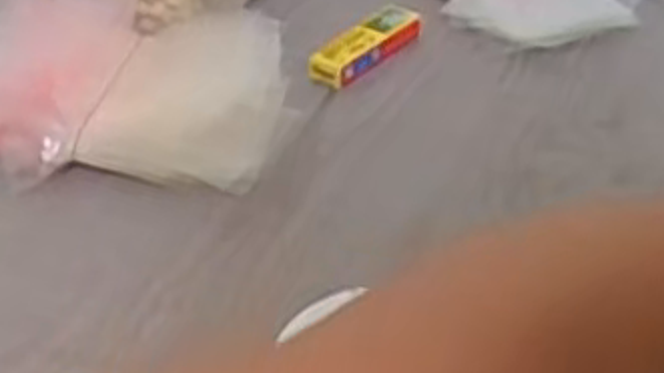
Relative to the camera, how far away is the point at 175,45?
0.702m

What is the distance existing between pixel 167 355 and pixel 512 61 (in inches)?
12.91

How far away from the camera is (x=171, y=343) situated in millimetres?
558

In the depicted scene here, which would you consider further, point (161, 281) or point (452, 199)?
point (452, 199)

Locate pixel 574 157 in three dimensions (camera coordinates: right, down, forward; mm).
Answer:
(140, -17, 704)

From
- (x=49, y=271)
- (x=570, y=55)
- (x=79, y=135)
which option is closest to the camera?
(x=49, y=271)

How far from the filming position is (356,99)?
742 millimetres

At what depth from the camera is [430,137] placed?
716 mm

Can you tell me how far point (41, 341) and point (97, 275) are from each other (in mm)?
45

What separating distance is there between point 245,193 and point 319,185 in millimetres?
43

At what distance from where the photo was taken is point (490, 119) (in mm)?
723

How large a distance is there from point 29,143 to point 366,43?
216 mm

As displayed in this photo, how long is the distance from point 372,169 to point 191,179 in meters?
0.101

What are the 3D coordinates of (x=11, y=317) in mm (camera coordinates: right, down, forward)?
(-145, 59, 587)

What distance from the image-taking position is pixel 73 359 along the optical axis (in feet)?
1.827

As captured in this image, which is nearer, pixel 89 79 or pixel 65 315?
pixel 65 315

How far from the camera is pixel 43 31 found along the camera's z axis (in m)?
0.695

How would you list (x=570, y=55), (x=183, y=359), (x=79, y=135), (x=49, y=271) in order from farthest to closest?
1. (x=570, y=55)
2. (x=79, y=135)
3. (x=49, y=271)
4. (x=183, y=359)

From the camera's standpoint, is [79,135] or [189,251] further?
[79,135]

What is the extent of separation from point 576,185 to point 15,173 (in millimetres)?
304

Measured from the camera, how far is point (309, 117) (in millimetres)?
731

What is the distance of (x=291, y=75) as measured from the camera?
74.0 centimetres

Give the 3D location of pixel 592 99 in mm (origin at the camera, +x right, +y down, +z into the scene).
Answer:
(159, -53, 744)
